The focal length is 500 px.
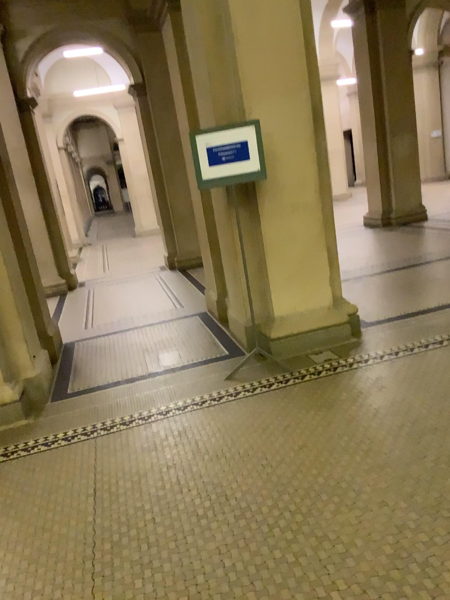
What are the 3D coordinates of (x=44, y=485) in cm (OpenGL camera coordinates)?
(-97, -104, -269)

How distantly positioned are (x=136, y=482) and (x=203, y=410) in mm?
807

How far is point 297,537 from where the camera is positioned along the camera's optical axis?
203 centimetres

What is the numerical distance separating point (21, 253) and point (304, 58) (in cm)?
287

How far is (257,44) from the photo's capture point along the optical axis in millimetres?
3598

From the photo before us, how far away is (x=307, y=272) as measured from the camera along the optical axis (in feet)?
13.3

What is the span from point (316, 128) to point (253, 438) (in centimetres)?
243

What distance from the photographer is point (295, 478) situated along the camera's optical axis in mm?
2398

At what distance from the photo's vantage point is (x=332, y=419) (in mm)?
2887

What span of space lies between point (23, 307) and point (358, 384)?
2.64 metres

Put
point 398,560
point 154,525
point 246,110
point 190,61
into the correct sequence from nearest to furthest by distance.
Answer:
1. point 398,560
2. point 154,525
3. point 246,110
4. point 190,61

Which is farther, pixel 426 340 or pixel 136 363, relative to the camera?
pixel 136 363

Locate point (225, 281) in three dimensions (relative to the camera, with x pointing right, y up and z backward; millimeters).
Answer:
(10, 110, -4484)

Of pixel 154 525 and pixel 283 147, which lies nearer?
pixel 154 525

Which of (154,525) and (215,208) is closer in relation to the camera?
(154,525)

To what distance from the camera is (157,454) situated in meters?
2.82

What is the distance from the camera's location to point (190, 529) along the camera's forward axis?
217 centimetres

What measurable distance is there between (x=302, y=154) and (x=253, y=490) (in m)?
2.51

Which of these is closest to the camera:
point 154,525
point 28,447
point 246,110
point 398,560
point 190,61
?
point 398,560

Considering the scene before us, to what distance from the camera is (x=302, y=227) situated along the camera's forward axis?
393 cm

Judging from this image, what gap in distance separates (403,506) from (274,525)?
551mm

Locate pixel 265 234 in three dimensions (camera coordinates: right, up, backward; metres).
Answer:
(0.32, 0.46, -3.88)

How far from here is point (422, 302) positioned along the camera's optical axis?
462cm
